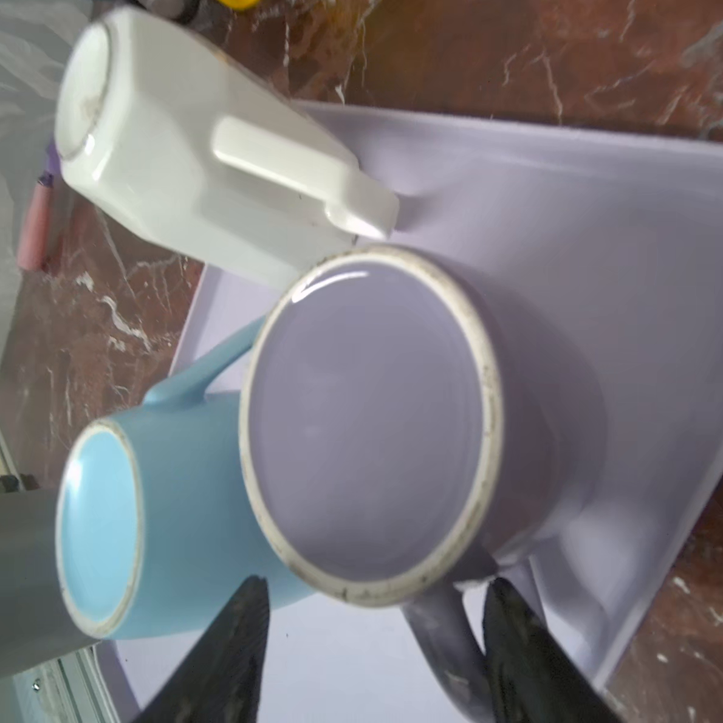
If this photo were flipped left to right, which half would the light blue mug at x=160, y=536 appear in, right or left? -> Right.
To tow the light blue mug at x=160, y=536 over to the lavender ceramic mug at x=398, y=443, which way should the robot drag it, right or left? -> Right.
